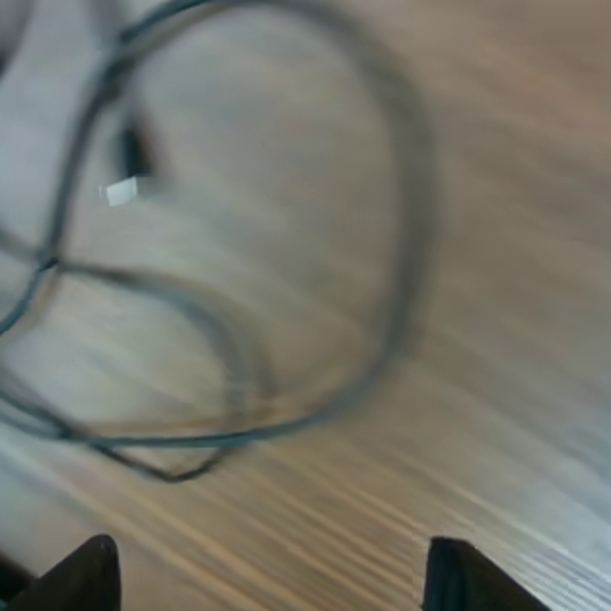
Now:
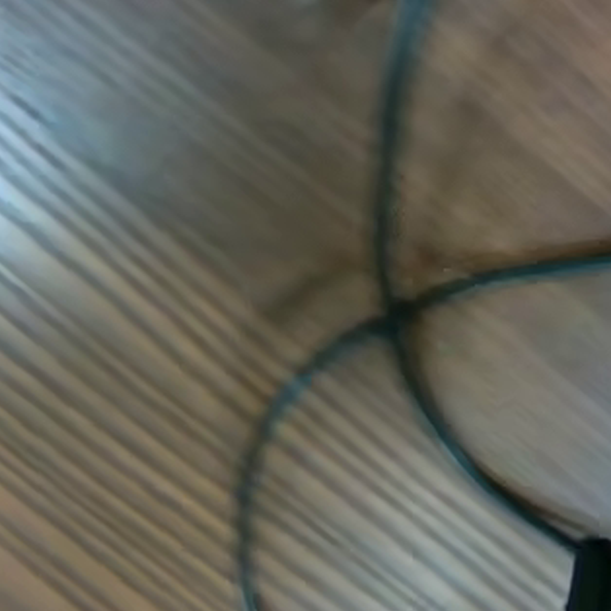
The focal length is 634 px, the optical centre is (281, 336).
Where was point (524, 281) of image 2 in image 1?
out of view
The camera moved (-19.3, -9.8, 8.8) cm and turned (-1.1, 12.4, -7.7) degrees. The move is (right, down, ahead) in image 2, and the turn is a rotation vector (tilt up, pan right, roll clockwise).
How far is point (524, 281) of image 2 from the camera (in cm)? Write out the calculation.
In image 1: out of view, so can't triangulate
Depth ≈ 11.6 cm
